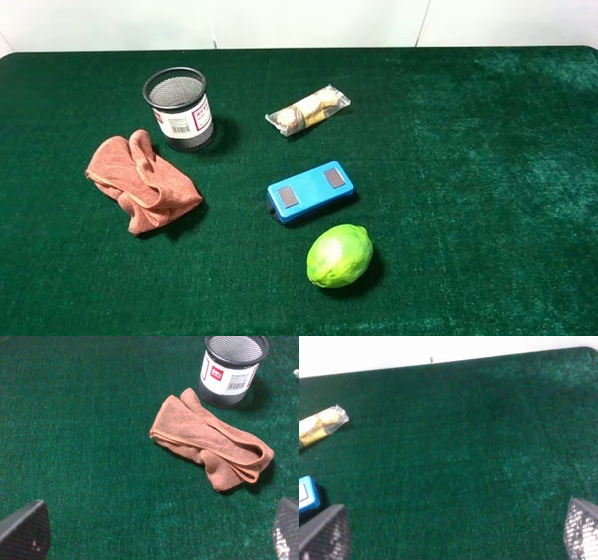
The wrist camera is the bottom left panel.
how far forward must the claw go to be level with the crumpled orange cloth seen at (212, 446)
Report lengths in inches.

approximately 7.5 in

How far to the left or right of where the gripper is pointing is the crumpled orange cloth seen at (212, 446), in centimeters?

7.9 cm right

